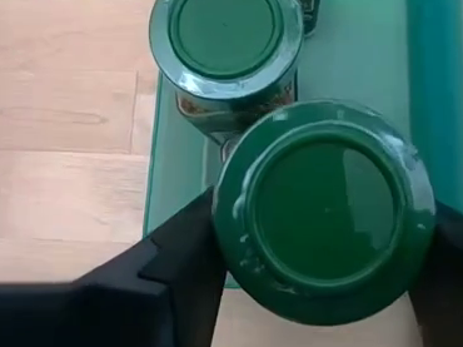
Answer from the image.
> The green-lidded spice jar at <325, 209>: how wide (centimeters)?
4.3 cm
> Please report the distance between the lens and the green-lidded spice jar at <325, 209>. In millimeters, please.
79 mm
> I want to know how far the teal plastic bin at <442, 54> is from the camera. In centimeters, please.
19.3 cm
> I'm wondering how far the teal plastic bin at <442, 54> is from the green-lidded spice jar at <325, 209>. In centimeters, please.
14.5 cm
